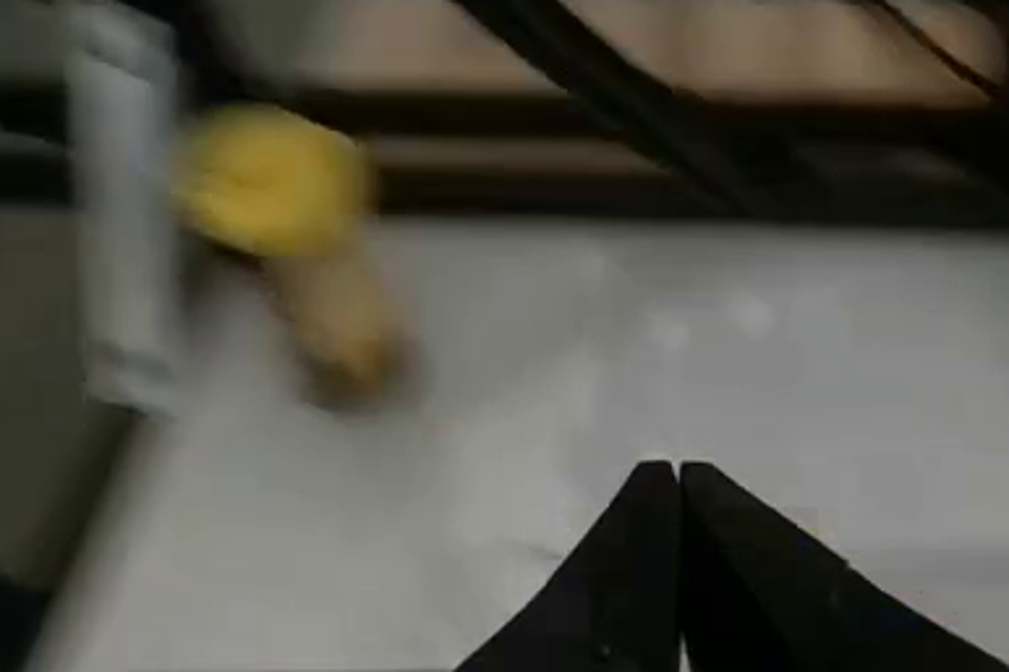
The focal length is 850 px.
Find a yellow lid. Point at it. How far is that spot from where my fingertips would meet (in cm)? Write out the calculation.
Where the fingertips would meet: pixel (682, 496), depth ≈ 10.9 cm
Yellow lid: pixel (278, 176), depth ≈ 25.1 cm
Forward = object depth − fingertip depth = 25.1 − 10.9 = 14.2 cm
Right of the fingertips ≈ -10.6 cm
Down from the fingertips ≈ -7.0 cm
Straight-line distance = √(forward² + right² + down²) = √(14.2² + (-10.6)² + (-7.0)²) = 19.1 cm
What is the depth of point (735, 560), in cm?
7.7
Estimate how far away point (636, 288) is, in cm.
35.6
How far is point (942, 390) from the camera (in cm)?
32.3
